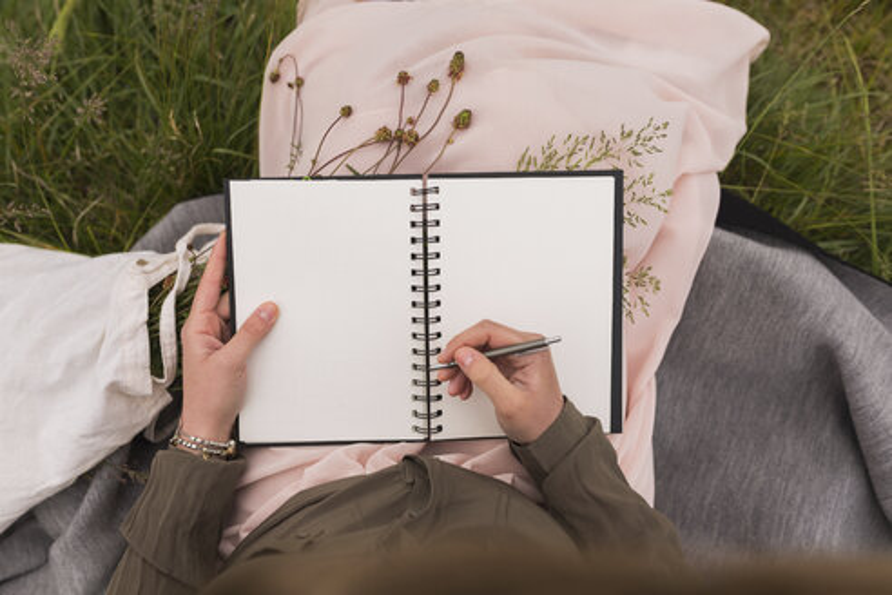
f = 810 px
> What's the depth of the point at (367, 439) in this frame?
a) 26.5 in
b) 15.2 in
a) 26.5 in
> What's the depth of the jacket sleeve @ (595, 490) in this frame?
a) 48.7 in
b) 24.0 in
b) 24.0 in
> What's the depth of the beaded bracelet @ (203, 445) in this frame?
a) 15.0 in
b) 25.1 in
b) 25.1 in
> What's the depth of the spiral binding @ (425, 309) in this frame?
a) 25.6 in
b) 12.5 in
a) 25.6 in
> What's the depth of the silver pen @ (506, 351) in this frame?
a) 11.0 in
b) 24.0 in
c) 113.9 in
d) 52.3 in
b) 24.0 in
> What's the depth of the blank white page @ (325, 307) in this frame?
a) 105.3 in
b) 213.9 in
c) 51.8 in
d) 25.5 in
d) 25.5 in
